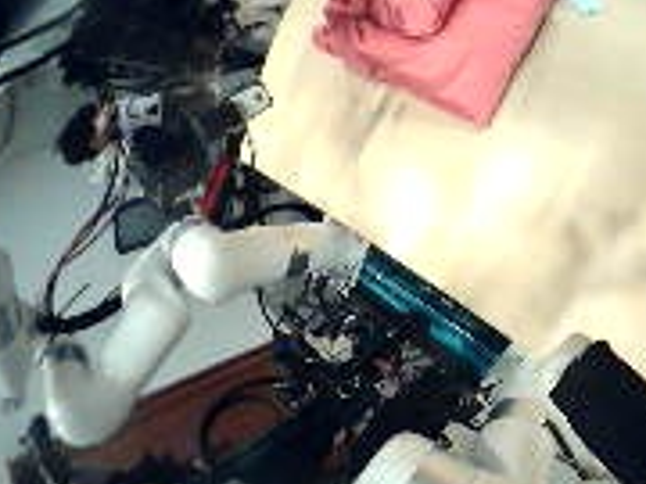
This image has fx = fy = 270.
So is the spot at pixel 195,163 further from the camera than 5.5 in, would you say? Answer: yes
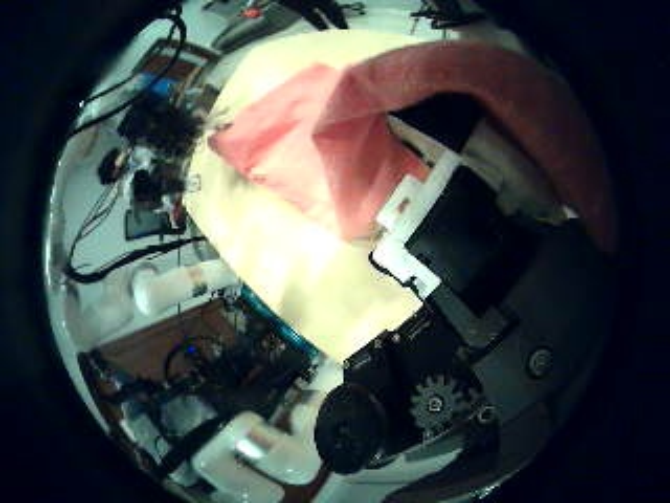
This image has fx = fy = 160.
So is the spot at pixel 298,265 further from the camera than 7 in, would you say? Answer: yes
